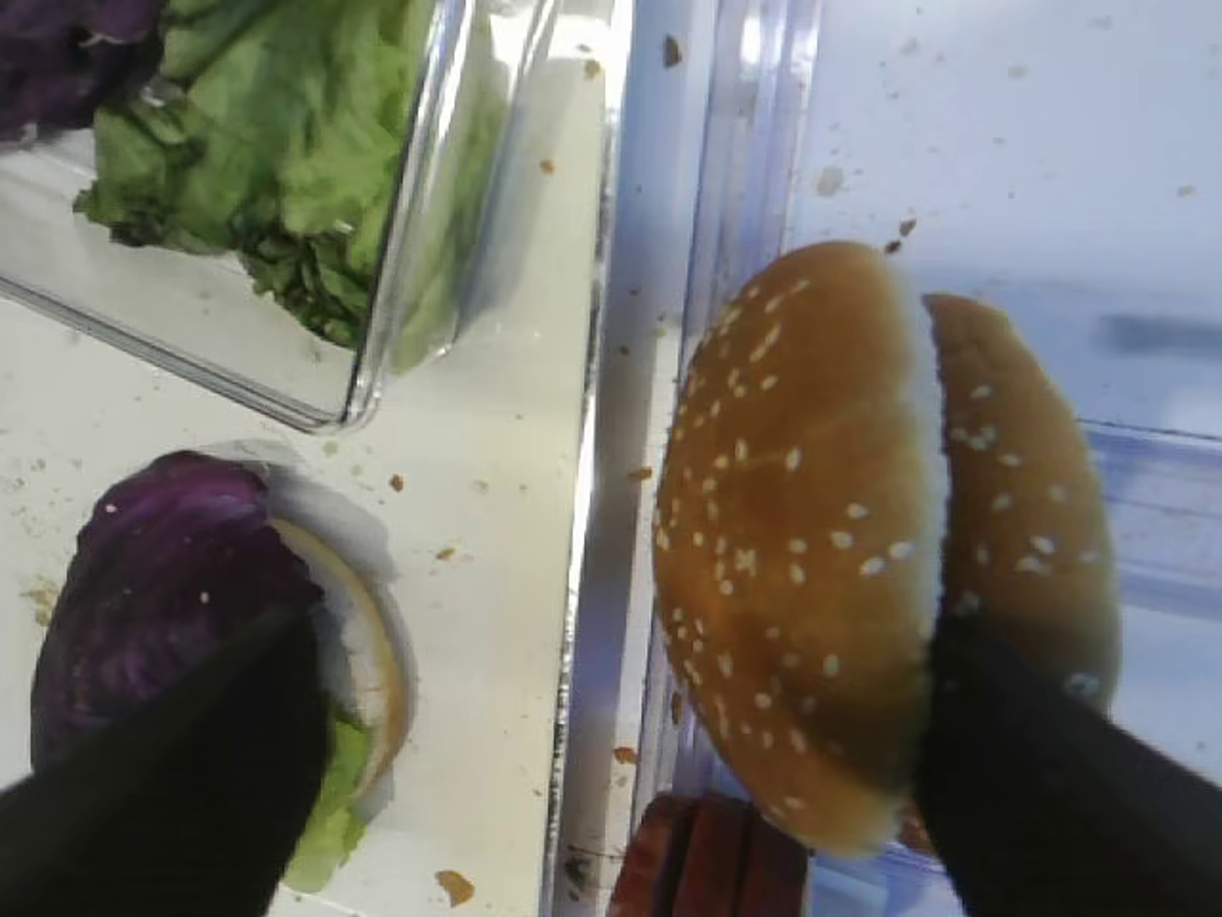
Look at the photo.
### What length does the bun at (799, 520) have in centimeters?
about 9 centimeters

